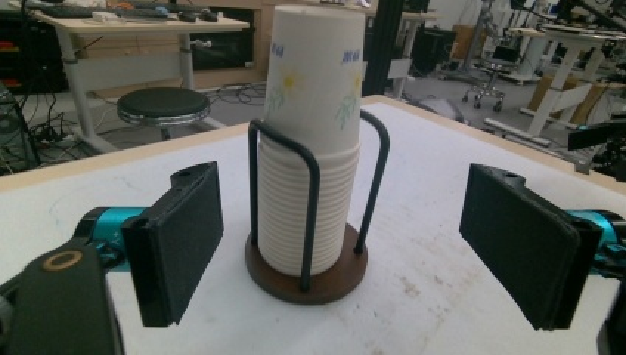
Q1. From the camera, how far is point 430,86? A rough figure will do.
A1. Approx. 342 centimeters

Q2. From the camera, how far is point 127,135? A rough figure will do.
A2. Approx. 176 centimeters

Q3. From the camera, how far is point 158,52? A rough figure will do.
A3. Approx. 172 centimeters

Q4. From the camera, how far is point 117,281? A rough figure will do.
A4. Approx. 24 centimeters

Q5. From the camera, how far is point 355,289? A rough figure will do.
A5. Approx. 26 centimeters

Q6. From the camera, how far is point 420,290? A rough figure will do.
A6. Approx. 27 centimeters

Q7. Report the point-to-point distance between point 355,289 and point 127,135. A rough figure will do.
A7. Approx. 186 centimeters

